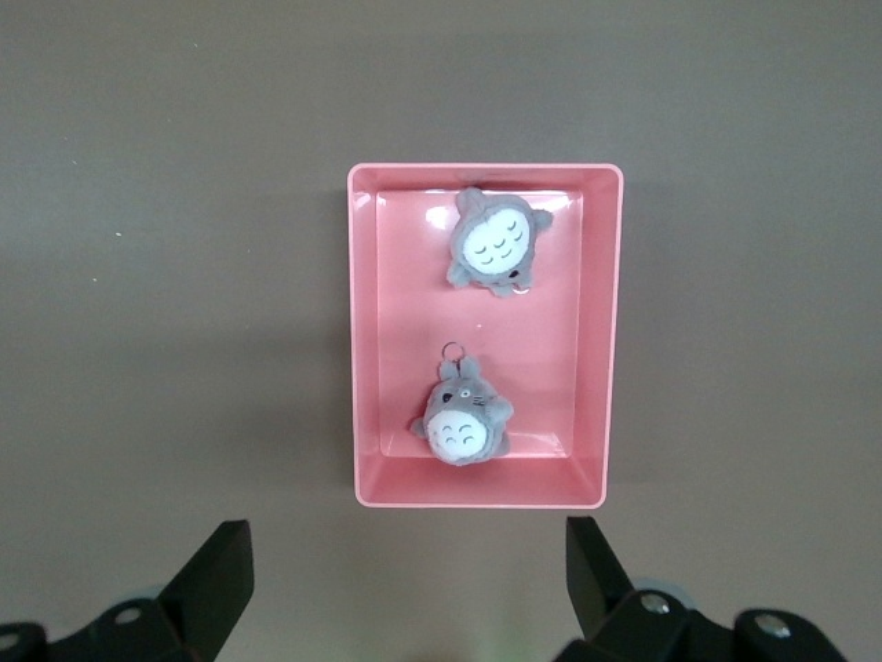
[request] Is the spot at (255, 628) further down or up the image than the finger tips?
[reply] The spot at (255, 628) is further down in the image.
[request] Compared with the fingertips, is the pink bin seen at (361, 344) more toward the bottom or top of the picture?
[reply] The pink bin seen at (361, 344) is closer to the top edge than the fingertips.
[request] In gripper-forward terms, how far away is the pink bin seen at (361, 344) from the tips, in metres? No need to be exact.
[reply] 0.36 metres ahead.
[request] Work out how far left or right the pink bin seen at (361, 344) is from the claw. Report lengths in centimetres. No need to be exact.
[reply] Should be 7 centimetres to the left.
